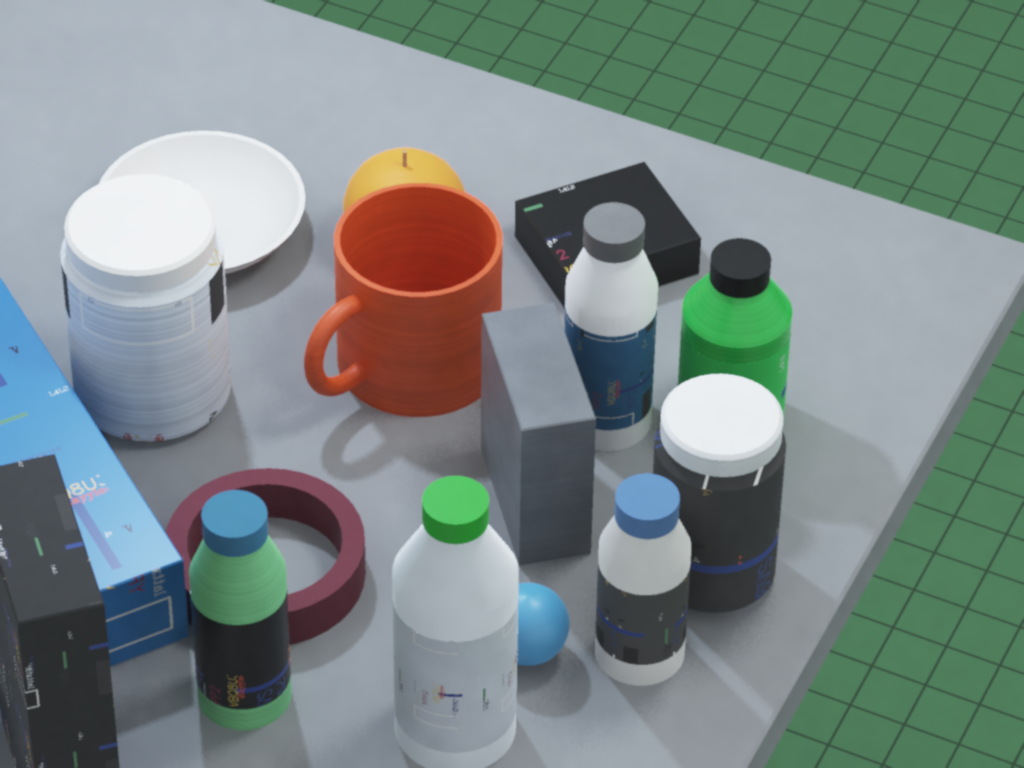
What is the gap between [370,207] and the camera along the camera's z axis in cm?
199.0

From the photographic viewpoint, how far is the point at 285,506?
76.16 inches

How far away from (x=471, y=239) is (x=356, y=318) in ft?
0.270

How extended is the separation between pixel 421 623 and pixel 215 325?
0.255m

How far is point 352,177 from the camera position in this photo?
205.5cm

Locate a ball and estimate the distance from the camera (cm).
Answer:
(540, 624), 184.6 cm

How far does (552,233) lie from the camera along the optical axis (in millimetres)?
2053

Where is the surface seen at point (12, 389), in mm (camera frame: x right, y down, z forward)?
(-248, 3, 1925)

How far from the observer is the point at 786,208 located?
2110 mm

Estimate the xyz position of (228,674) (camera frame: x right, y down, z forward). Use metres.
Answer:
(-0.133, 0.136, 1.815)

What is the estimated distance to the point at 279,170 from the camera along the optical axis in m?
2.098

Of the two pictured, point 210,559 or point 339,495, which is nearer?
point 210,559

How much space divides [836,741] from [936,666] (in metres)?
0.105

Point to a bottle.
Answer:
(643, 584)

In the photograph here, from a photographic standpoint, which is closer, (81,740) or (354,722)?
(81,740)

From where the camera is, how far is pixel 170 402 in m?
1.954

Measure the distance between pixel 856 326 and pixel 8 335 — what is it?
0.444 m

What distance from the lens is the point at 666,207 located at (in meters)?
2.069

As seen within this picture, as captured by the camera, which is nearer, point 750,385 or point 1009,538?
point 750,385
